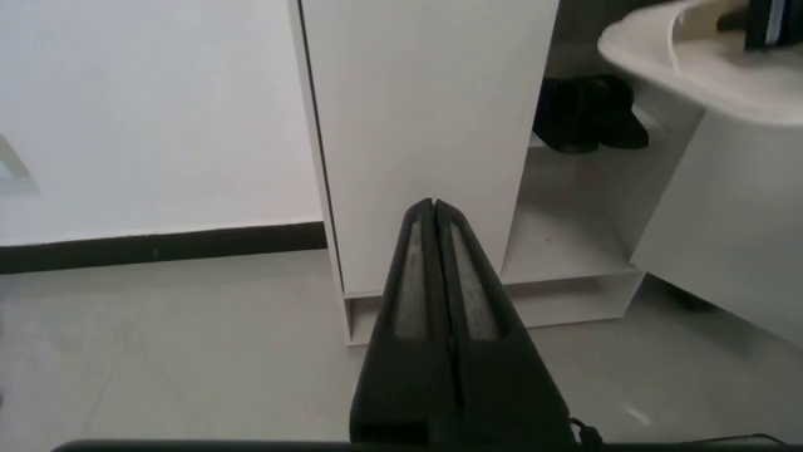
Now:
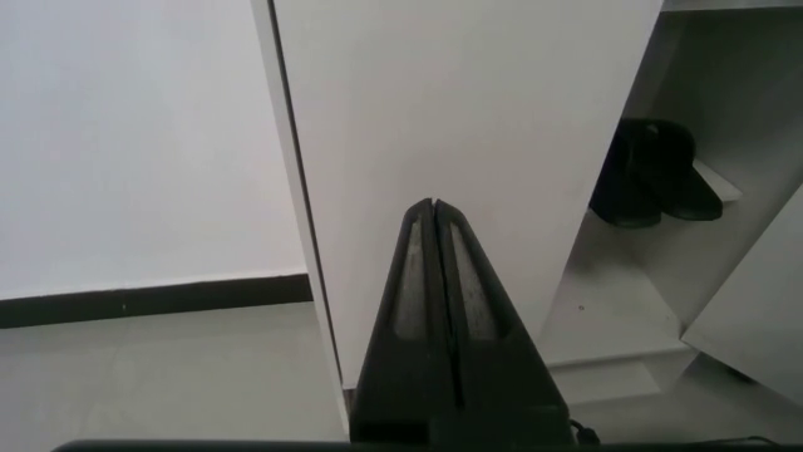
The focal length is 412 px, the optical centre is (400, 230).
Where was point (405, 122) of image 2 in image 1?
[392, 51]
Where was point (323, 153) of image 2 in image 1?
[334, 74]
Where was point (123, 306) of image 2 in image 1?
[154, 251]
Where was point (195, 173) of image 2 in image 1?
[221, 127]
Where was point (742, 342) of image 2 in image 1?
[671, 254]
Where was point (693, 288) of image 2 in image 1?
[636, 216]
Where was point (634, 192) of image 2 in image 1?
[578, 128]
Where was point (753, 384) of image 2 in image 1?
[698, 310]
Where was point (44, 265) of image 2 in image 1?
[90, 211]
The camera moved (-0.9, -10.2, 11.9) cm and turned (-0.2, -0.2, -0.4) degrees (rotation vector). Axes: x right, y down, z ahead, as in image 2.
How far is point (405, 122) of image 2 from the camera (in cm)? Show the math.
In image 1: (392, 51)
Lens distortion: small
With the camera's turn undone = (392, 51) rotated by (0.2, 0.2, 0.4) degrees = (395, 49)
Parallax in y = 49 - 122 = -73 px
Pixels from centre = 49 - 230 = -181 px
Depth = (focal length * move down - pixels from centre * move ahead) / parallax = (412 * (-10.2) - (-181) * 11.9) / (-73) = (-4202.4 - (-2153.9)) / (-73) = -2048.5 / (-73) = 28.1 cm
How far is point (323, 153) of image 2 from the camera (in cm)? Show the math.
In image 1: (334, 74)
Lens distortion: small
With the camera's turn undone = (334, 74) rotated by (0.2, 0.2, 0.4) degrees = (336, 72)
Parallax in y = 72 - 153 = -81 px
Pixels from centre = 72 - 230 = -158 px
Depth = (focal length * move down - pixels from centre * move ahead) / parallax = (412 * (-10.2) - (-158) * 11.9) / (-81) = (-4202.4 - (-1880.2)) / (-81) = -2322.2 / (-81) = 28.7 cm
